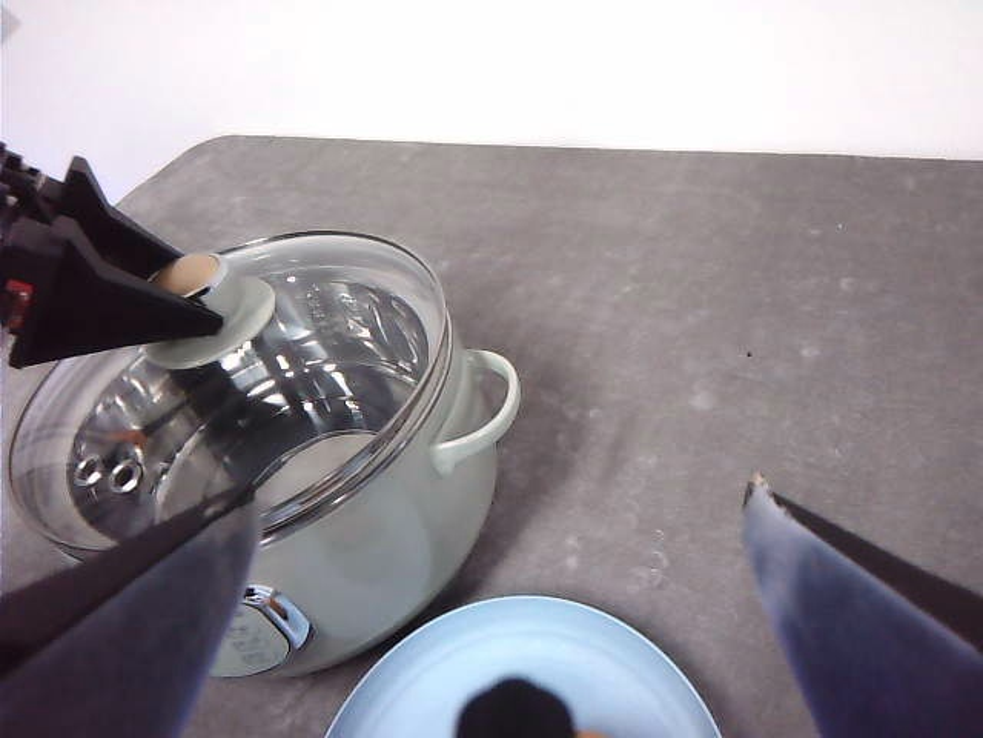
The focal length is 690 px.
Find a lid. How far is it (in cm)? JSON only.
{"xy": [292, 403], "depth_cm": 48.3}
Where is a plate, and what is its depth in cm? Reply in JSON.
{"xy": [622, 691], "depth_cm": 35.1}
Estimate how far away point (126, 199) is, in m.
0.884
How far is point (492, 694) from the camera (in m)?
0.363
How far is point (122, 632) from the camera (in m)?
0.073
